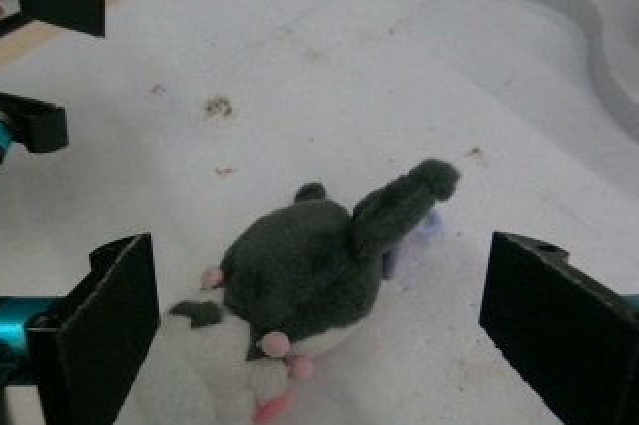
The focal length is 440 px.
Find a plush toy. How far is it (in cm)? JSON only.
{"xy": [281, 303], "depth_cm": 14.7}
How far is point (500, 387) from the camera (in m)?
0.168
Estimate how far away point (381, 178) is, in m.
0.230
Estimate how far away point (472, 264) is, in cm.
19.6
